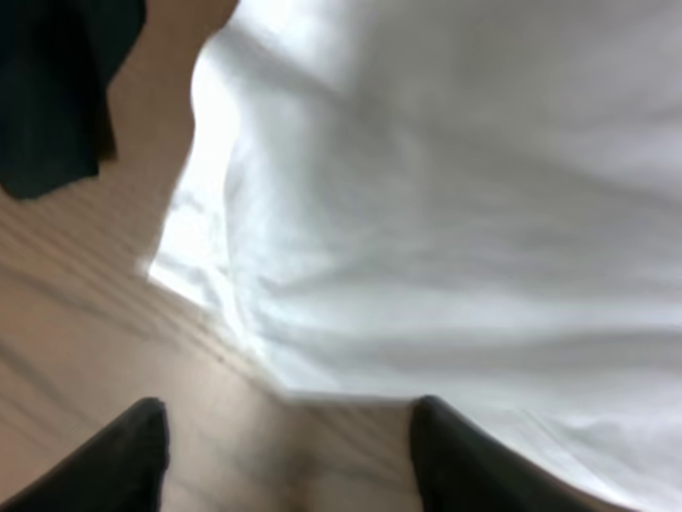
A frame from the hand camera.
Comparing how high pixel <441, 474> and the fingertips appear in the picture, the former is lower.
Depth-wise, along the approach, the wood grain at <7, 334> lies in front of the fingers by 11.5 cm.
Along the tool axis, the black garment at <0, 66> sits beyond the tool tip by 9.6 cm.
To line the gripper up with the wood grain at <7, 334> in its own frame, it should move 13.9 cm to the left and 6.2 cm down.
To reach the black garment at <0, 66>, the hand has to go left.
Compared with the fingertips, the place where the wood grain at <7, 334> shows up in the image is higher.
